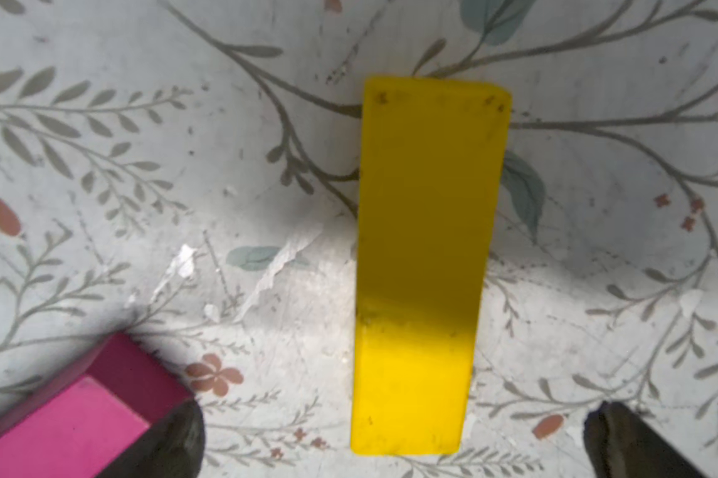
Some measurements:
From the fingertips, the nearer of the yellow block @ <434, 125> and the short magenta block @ <45, 449> is the yellow block.
